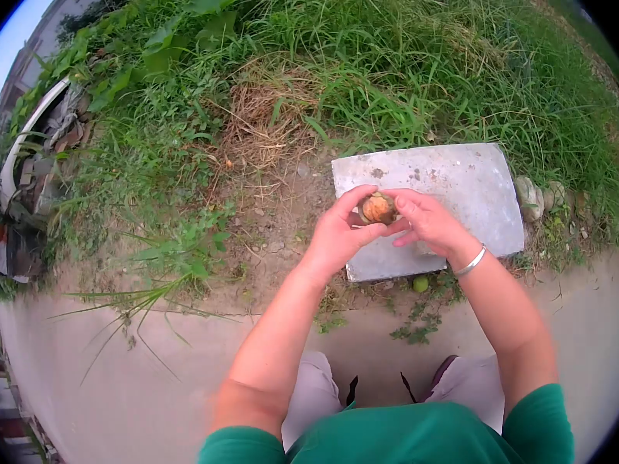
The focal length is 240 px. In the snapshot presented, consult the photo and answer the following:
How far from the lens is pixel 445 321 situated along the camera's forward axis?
1.844 feet

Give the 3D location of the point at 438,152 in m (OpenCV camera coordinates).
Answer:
(0.279, -0.173, 0.439)

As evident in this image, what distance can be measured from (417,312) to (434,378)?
0.709ft

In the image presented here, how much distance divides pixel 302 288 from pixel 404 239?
169mm

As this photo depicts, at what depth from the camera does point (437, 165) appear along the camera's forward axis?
435 mm

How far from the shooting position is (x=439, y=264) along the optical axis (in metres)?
0.413

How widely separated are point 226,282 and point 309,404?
0.486 m

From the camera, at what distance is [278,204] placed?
2.346 ft

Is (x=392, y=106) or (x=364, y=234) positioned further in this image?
(x=392, y=106)

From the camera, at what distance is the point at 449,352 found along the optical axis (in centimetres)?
54.0

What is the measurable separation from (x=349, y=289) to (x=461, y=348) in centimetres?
40.1

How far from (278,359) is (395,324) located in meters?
0.452

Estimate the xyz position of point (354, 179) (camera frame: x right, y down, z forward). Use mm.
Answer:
(92, -107, 471)

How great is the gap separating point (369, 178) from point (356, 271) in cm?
18.6

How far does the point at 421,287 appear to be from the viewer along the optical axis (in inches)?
22.58

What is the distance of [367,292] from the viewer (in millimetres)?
626

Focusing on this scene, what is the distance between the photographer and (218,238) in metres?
0.561

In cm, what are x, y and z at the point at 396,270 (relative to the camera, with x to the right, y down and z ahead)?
(16.7, 7.4, 43.0)

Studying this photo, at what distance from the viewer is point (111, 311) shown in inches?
30.77
